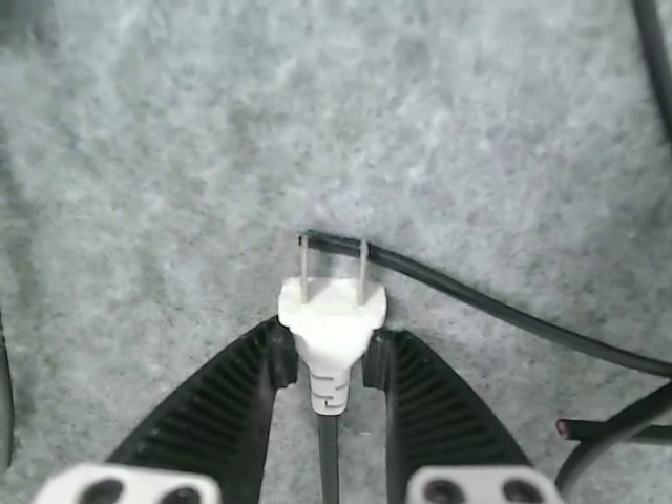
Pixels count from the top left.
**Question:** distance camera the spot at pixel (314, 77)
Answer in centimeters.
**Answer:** 8.8 cm

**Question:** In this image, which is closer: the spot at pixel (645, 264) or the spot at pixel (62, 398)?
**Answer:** the spot at pixel (645, 264)

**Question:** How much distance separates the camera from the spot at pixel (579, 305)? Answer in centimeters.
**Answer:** 10.2 cm

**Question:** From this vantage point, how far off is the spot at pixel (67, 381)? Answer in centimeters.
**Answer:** 13.3 cm

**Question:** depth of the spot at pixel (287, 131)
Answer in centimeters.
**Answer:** 9.3 cm

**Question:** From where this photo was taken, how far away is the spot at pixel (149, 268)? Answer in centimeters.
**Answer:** 11.3 cm

